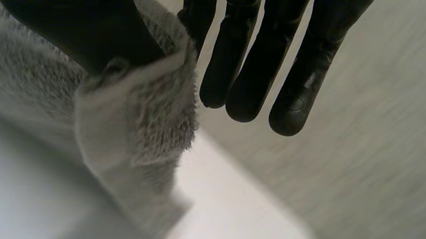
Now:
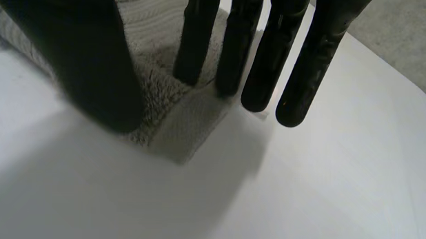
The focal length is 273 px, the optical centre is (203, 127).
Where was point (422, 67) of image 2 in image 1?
[305, 212]
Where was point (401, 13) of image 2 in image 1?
[287, 170]
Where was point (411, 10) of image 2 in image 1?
[293, 169]
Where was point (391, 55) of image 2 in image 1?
[283, 200]
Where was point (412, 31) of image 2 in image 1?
[295, 184]
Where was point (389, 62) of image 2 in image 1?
[282, 205]
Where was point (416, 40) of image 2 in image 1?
[298, 192]
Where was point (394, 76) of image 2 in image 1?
[284, 221]
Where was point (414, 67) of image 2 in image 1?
[299, 212]
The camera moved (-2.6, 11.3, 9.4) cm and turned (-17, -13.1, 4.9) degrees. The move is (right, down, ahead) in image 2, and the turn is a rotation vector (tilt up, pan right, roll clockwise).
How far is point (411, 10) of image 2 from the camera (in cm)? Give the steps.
Same point in image 1: (293, 169)
Lens distortion: small
Without the rotation = (293, 169) rotated by (17, 13.1, -4.9) degrees = (370, 76)
Parallax in y = 76 − 10 = 66 px
Pixels from centre = 76 − 127 = -51 px
Depth = (focal length × move down − pixels from centre × move ahead) / parallax = (273 × 11.3 − (-51) × 9.4) / 66 = (3084.9 − (-479.4)) / 66 = 3564.3 / 66 = 54.0 cm
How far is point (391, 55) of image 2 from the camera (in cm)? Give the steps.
Same point in image 1: (283, 200)
Lens distortion: small
Without the rotation = (283, 200) rotated by (17, 13.1, -4.9) degrees = (356, 110)
Parallax in y = 110 − 55 = 55 px
Pixels from centre = 110 − 127 = -17 px
Depth = (focal length × move down − pixels from centre × move ahead) / parallax = (273 × 11.3 − (-17) × 9.4) / 55 = (3084.9 − (-159.8)) / 55 = 3244.7 / 55 = 59.0 cm
